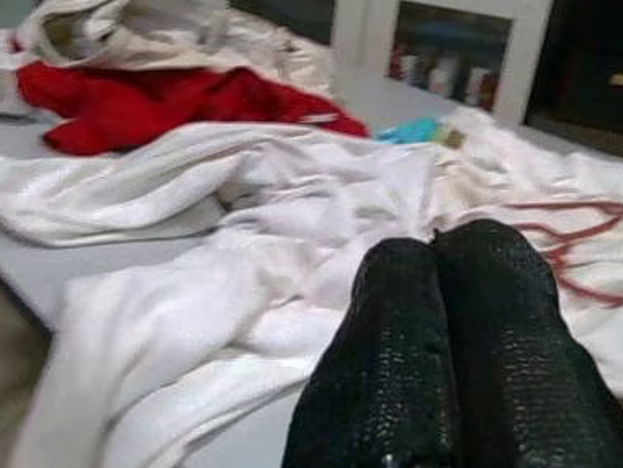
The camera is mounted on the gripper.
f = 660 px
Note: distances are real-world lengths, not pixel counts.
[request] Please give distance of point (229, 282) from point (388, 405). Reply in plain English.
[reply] Straight line: 0.325 m.
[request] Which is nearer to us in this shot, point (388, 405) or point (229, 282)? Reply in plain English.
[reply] The nearer one is point (388, 405).
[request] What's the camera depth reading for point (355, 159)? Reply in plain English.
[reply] About 0.504 m.
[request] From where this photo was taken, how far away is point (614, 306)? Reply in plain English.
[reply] Approximately 0.396 m.
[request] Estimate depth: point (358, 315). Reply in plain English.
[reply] Somewhere near 0.077 m.
